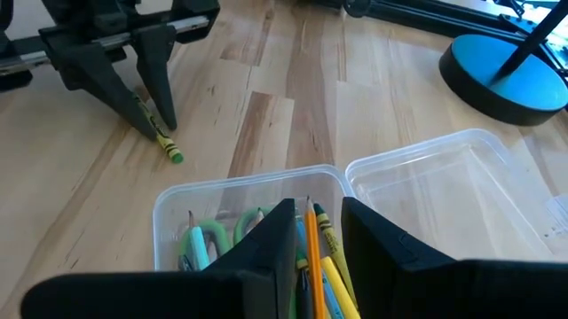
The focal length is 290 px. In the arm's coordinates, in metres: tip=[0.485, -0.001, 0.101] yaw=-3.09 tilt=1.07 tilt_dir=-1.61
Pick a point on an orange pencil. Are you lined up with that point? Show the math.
Orange pencil: at (310, 239)
Where the gripper would land if lowered vertically: (279, 287)
Offset right in the image ≈ 0.016 m
Offset up in the image ≈ 0.023 m
Image right, in the arm's axes = (cos(yaw), sin(yaw)) = (cos(-3.09), sin(-3.09)) = (-0.999, -0.052)
Image up, in the arm's axes = (-sin(yaw), cos(yaw)) = (0.052, -0.999)
Move = offset right × image right + offset up × image up = 0.016 × (-0.999, -0.052) + 0.023 × (0.052, -0.999) = (-0.015, -0.024) m
Goal = tip + move = (0.485, -0.001) + (-0.015, -0.024) = (0.470, -0.025) m
Length of the move = √((-0.015)² + (-0.024)²) = 0.028 m
Lined up (within 0.02 m)? 0.028 ≥ 0.02, so no
